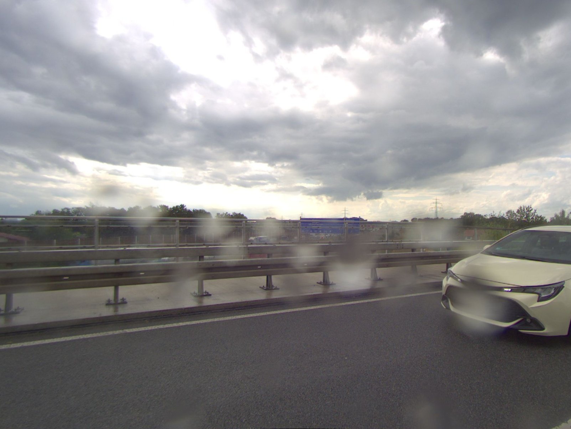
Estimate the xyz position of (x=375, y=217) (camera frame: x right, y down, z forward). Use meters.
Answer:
(3.21, 0.11, 12.35)

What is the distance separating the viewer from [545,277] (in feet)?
15.6

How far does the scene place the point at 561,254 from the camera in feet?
16.9

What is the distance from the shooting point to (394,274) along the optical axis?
26.6ft

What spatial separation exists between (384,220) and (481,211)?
63441 mm

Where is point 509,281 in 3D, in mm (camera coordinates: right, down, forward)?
(3421, 972, 5165)

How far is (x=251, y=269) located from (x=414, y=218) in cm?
867

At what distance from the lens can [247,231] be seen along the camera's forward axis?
1018 cm

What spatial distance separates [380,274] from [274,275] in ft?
8.39

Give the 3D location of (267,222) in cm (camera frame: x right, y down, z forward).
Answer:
(-51, 23, 1043)

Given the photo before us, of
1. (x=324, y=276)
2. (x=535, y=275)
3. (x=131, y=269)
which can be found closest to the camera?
(x=535, y=275)

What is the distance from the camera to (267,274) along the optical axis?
6.82 meters

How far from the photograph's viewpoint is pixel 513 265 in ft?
17.2

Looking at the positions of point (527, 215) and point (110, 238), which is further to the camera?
point (527, 215)

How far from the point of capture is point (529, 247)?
5.01m

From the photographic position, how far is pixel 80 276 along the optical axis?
17.3 ft

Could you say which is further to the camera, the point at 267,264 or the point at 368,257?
the point at 368,257

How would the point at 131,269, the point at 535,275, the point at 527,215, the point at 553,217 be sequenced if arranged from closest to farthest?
the point at 535,275
the point at 131,269
the point at 553,217
the point at 527,215

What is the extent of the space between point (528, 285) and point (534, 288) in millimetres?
89

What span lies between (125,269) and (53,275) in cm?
91

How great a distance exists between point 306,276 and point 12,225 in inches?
249

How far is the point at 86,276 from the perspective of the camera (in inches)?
209

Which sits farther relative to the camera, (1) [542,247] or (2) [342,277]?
(2) [342,277]
